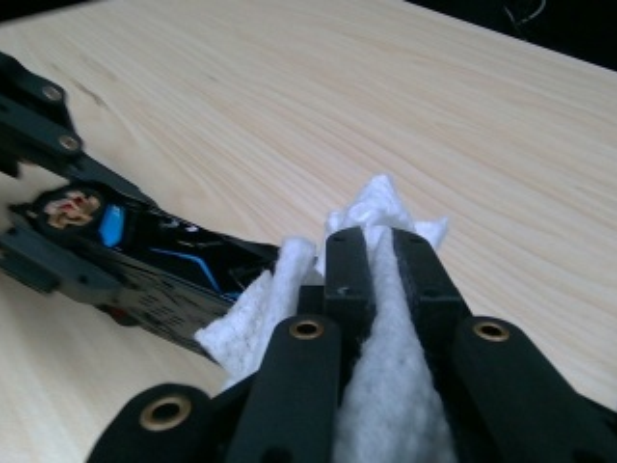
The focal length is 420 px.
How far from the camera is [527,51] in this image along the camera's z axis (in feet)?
1.222

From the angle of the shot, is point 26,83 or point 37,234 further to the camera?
point 26,83

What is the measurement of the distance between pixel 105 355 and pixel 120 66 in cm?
26.9

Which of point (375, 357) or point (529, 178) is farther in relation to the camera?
point (529, 178)

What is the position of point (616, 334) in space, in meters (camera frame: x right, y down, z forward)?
(0.138, 0.046, 0.180)

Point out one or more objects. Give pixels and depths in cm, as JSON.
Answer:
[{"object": "white wipe", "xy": [380, 323], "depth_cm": 7.9}]

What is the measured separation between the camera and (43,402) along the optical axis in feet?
0.555

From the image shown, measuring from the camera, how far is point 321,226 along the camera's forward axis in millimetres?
229

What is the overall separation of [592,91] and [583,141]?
0.078m

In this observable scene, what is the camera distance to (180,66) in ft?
1.170

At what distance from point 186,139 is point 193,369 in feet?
0.542

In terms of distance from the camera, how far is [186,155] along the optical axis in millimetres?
274

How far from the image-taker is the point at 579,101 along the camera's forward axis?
31.4cm

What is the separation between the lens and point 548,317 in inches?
7.36

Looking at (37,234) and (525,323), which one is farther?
(525,323)

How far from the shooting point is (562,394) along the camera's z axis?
5.3cm

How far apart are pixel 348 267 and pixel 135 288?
0.100 m

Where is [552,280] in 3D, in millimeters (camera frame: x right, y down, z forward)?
(121, 24, 201)
